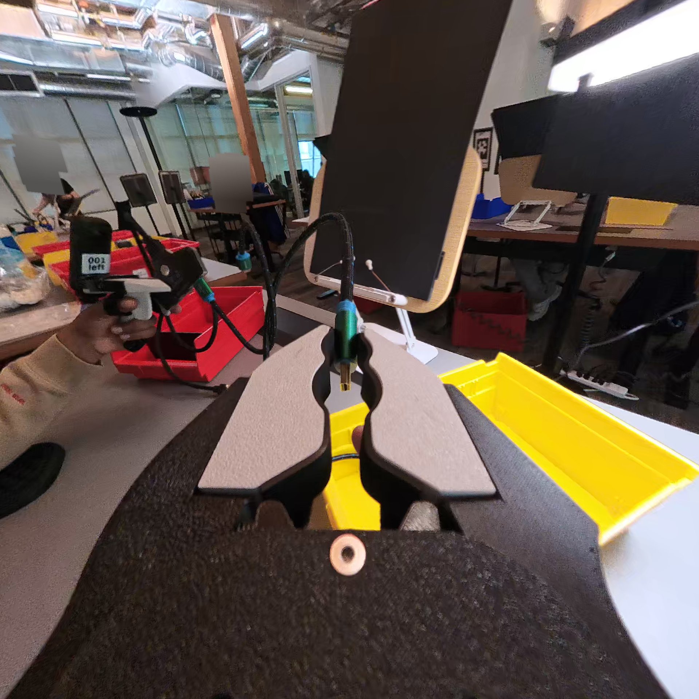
<question>Are the camera and the spot at pixel (509, 156) more than 20 inches apart? (Y/N)</question>
<answer>Y</answer>
<question>How far is the spot at pixel (126, 305) from the spot at pixel (509, 156)?</question>
<answer>My estimate is 65.4 inches.</answer>
<question>Estimate the distance from the camera to the spot at pixel (633, 659).</question>
<answer>Somewhere near 1.7 inches.</answer>
<question>Work out how far the spot at pixel (692, 65) is from the camera's viewpoint.</question>
<answer>The camera is 6.3 inches from the spot at pixel (692, 65).</answer>
